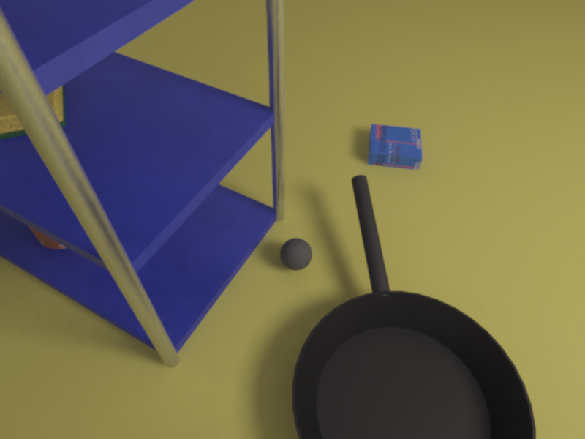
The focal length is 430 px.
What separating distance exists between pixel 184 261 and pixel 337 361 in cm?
23.3

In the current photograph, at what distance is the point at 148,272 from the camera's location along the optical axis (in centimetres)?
55.4

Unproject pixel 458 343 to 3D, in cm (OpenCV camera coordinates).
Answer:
(19.2, 14.4, 49.7)

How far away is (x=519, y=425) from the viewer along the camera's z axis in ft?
1.398

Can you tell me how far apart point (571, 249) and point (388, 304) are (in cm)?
30.0

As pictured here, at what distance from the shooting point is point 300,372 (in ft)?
1.480

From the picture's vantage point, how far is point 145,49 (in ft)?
3.027

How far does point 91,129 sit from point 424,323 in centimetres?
43.7

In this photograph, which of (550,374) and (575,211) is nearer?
(550,374)

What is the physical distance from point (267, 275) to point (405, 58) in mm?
604

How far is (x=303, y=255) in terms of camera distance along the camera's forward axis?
54.7cm

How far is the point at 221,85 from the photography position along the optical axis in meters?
0.841

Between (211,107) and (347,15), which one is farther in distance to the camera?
(347,15)

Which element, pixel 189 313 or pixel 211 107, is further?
pixel 189 313

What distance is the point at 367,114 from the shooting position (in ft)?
2.592

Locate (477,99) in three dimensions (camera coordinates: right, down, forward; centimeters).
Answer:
(35.7, -23.2, 82.4)

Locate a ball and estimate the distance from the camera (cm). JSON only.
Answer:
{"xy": [295, 254], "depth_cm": 54.5}

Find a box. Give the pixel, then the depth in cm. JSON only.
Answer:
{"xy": [395, 146], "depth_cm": 69.3}

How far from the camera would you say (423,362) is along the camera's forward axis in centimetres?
49.5
